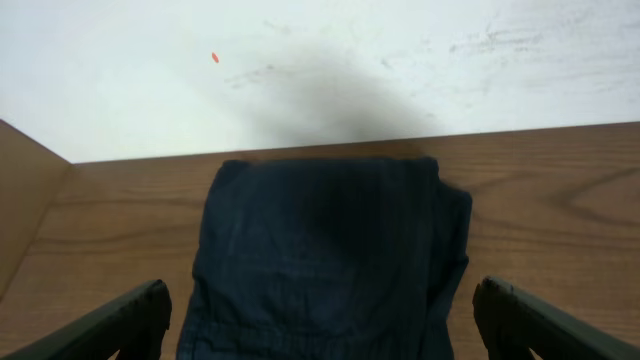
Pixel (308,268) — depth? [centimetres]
34.0 cm
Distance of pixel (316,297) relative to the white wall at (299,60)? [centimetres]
24.5 cm
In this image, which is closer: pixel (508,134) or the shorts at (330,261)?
The shorts at (330,261)
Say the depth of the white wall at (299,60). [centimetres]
34.0 cm
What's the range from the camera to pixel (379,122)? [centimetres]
42.2 cm
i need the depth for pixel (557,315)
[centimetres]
7.1 cm
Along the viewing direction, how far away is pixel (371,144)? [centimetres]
45.6 cm
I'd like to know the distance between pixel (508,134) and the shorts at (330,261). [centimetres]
29.1 cm
